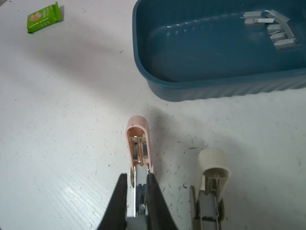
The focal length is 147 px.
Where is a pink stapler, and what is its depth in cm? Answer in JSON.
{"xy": [137, 140], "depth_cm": 14.9}
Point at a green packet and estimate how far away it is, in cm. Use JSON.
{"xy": [44, 17], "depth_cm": 32.9}
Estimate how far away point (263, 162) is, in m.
0.163
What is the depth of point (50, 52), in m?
0.301
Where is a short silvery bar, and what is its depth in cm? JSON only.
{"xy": [140, 170], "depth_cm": 15.3}
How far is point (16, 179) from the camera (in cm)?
20.7
